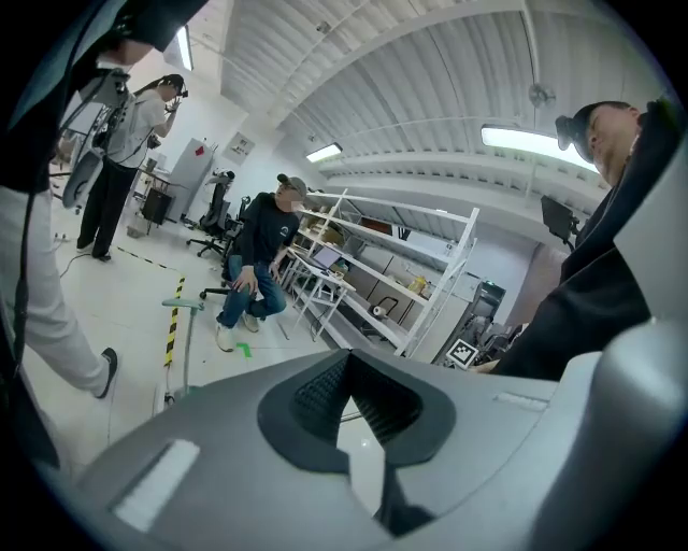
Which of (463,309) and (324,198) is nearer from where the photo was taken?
(463,309)

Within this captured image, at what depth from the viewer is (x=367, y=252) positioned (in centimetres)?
419.6

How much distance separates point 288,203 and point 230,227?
5.872ft

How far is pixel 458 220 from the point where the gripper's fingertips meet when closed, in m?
1.698

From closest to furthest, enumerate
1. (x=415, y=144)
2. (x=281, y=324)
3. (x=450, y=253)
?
(x=450, y=253) → (x=281, y=324) → (x=415, y=144)

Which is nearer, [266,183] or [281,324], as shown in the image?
[281,324]

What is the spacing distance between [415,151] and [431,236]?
1.389m

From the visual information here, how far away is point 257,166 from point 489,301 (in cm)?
834.4

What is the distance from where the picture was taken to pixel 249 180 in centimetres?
307.1

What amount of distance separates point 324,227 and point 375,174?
181.3cm

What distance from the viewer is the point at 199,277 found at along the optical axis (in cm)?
148.1

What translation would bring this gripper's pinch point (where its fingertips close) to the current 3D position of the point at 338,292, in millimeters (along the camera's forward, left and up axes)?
(1861, 104, -187)

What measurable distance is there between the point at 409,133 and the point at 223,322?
303.7cm

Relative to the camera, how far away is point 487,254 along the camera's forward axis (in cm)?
421.9

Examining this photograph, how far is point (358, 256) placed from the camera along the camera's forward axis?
4344 millimetres

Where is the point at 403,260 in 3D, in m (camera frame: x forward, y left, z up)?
(3.460, -1.273, 0.256)

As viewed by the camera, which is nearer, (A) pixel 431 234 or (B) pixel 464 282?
(A) pixel 431 234

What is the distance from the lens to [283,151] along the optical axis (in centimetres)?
325.3

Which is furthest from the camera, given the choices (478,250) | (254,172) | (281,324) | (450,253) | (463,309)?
(478,250)

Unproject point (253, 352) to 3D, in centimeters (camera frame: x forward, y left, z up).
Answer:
(110.2, 72.9, -63.0)

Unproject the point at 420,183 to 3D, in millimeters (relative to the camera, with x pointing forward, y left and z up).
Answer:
(2423, -1275, 1519)

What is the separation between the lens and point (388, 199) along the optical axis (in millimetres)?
3192

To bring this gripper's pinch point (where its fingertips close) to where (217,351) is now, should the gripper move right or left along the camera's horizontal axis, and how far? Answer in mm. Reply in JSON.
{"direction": "left", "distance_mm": 903}

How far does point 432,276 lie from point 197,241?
4187 mm

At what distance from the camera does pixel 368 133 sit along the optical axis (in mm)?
2221

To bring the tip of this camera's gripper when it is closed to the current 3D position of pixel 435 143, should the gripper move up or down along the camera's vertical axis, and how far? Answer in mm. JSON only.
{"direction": "up", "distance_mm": 1814}

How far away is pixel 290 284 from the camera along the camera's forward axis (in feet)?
8.785
